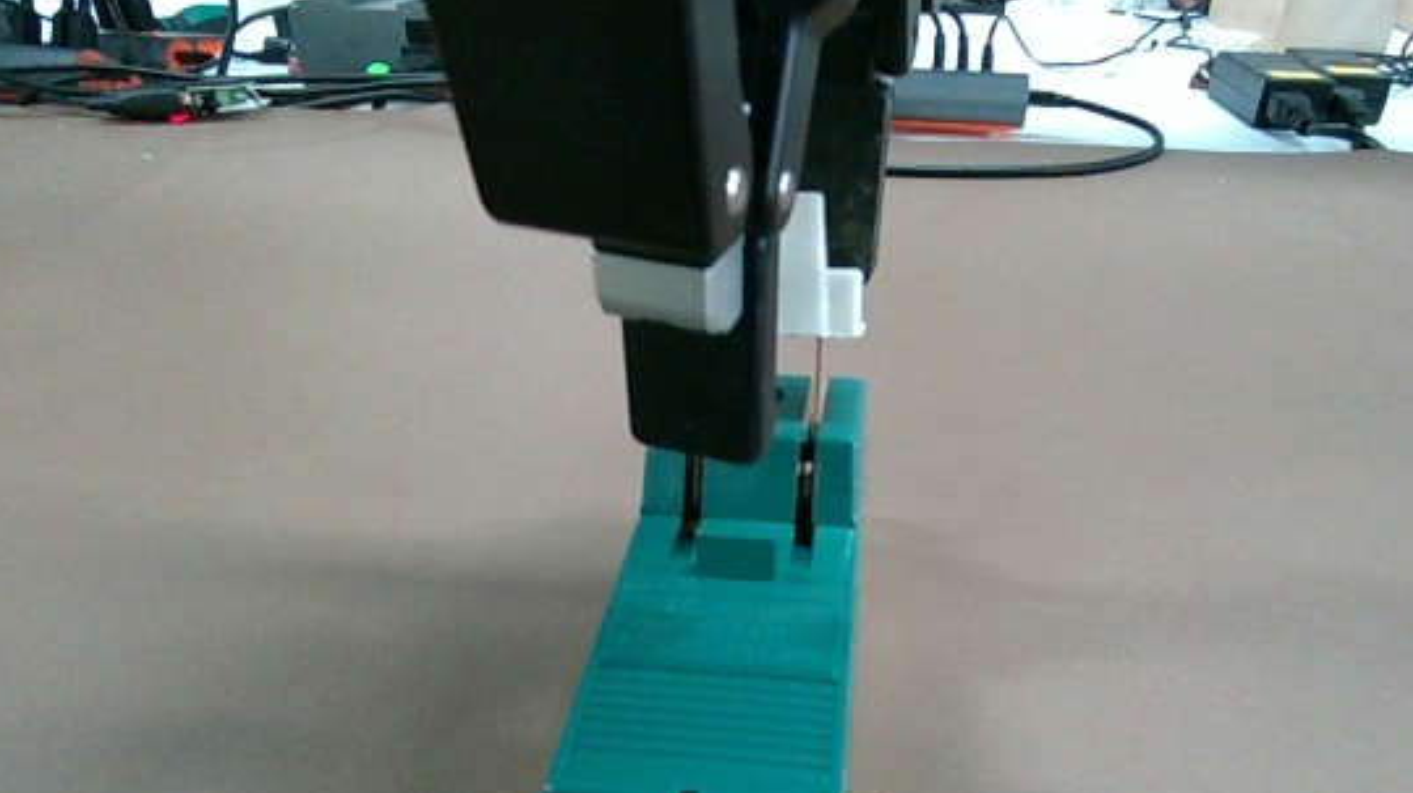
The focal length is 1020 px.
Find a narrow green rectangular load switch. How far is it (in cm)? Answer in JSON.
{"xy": [697, 781], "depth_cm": 14.6}
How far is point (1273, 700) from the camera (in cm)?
20.2
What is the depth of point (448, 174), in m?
0.511
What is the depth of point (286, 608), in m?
0.223
